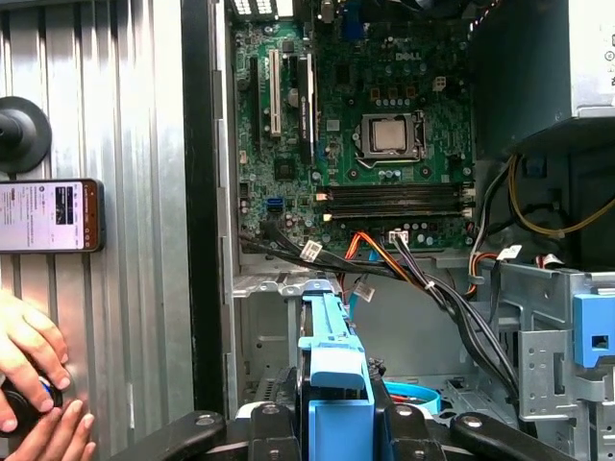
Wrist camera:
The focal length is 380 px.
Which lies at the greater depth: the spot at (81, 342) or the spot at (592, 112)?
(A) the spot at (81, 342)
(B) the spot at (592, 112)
A

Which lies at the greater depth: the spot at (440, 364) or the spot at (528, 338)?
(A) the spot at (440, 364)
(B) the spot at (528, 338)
A

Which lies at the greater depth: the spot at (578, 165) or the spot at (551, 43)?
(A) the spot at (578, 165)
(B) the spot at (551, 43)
A

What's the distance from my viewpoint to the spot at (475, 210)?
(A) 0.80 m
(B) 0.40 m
B

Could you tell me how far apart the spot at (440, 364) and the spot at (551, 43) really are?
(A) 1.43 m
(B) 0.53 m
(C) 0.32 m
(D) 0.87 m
C

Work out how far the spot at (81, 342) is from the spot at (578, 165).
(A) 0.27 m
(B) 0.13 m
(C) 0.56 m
C

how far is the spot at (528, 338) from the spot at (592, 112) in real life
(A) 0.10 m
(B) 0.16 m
B

